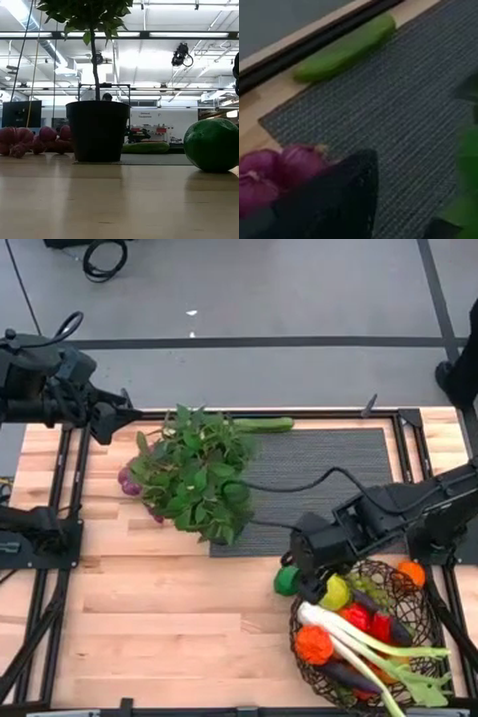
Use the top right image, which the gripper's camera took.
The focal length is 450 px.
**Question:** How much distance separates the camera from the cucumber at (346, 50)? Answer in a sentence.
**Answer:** Measured from the camera, the cucumber at (346, 50) is 60.5 centimetres away.

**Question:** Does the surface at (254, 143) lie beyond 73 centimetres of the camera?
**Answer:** No.

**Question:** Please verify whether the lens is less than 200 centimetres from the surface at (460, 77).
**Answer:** Yes.

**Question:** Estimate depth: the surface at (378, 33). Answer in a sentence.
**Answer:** The distance between the lens and the surface at (378, 33) is 62.7 centimetres.

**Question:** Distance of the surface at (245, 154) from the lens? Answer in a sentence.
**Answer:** Measured from the camera, the surface at (245, 154) is 54.2 centimetres away.

